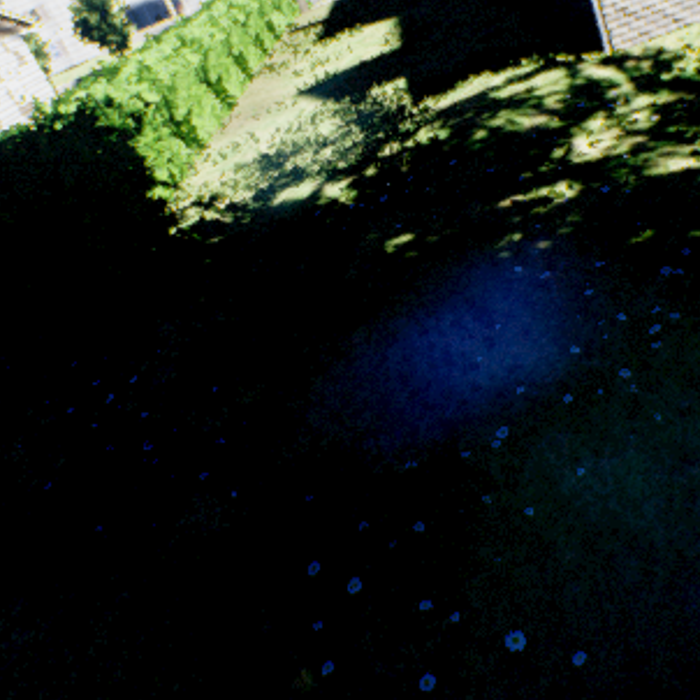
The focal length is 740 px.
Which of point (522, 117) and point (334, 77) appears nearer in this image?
point (522, 117)

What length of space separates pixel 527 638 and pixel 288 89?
675 inches

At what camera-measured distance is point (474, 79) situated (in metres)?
11.9

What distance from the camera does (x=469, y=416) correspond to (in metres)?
5.36

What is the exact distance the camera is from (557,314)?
19.4ft

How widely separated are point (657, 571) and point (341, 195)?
6.95 meters

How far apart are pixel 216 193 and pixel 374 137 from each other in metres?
2.99

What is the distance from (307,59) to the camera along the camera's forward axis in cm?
2146

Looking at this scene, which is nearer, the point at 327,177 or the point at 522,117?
the point at 522,117

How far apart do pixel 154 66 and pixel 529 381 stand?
1338cm

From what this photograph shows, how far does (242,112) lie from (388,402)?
14.5 metres

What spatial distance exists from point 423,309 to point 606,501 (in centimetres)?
288

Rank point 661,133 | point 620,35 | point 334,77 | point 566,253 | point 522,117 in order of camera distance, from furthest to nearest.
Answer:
point 334,77 > point 620,35 > point 522,117 > point 661,133 > point 566,253

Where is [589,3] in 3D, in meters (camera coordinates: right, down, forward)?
(3.49, -5.01, 9.99)

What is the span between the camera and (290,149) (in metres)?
13.3

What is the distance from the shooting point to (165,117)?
1519 cm

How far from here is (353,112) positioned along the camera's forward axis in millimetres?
13971

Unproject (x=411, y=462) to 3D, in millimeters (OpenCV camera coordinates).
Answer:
(417, 708, 5062)

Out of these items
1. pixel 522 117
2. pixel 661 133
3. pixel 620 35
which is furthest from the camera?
pixel 620 35

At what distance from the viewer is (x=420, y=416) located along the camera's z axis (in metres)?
5.54

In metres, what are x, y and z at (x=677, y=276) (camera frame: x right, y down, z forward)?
(2.55, -0.58, 5.65)

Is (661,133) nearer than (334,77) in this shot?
Yes

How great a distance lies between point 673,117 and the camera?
26.1 feet
